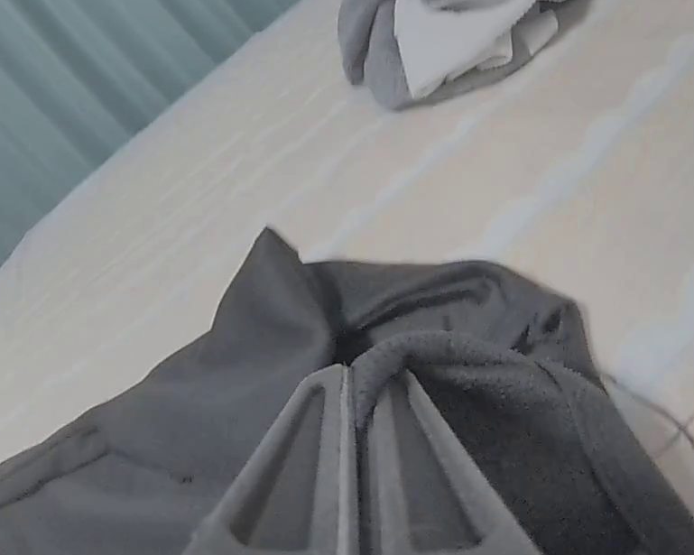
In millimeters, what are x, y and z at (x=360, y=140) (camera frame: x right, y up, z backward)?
(9, 92, -309)

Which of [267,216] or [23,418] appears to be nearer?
[267,216]

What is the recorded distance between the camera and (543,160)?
0.189 metres

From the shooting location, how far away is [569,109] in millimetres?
195

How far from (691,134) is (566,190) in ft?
0.173

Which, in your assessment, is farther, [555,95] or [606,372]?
[555,95]

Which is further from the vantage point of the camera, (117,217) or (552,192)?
(117,217)

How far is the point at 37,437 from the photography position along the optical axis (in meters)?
0.324

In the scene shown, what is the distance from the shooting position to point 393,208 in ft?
0.781

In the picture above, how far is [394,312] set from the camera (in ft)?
0.581

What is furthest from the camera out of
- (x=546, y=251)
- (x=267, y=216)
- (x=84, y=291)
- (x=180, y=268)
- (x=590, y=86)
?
(x=84, y=291)

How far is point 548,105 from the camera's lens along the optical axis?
0.206m

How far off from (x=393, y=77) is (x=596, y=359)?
221mm

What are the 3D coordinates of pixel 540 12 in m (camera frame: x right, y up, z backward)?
(0.113, 0.145, -0.225)

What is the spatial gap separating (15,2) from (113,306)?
56.63 inches

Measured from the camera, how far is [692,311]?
118 mm

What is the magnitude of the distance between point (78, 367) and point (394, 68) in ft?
1.110

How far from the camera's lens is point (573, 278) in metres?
0.151

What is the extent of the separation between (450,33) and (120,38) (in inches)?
56.72

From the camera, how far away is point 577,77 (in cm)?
20.3

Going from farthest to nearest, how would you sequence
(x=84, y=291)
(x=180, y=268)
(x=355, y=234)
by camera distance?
1. (x=84, y=291)
2. (x=180, y=268)
3. (x=355, y=234)

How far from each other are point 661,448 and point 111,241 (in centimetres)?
57.8

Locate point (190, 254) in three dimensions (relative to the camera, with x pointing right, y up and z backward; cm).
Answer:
(-12.3, 1.5, -36.6)
